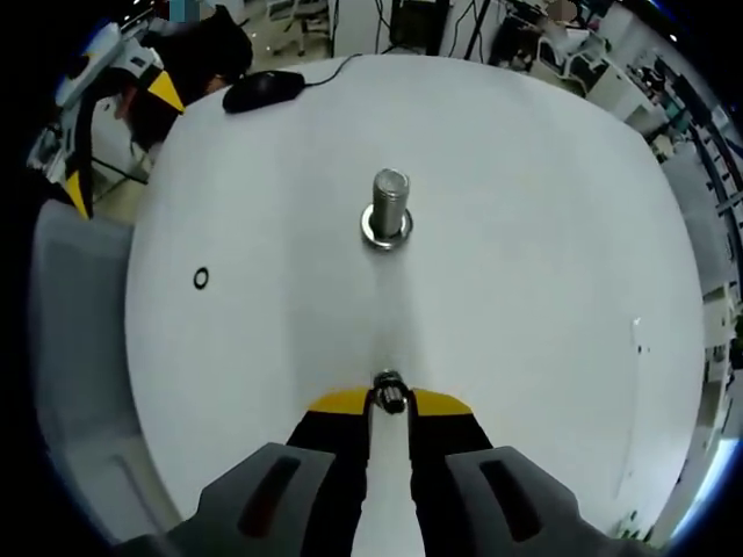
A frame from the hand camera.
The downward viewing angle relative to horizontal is 76 deg.
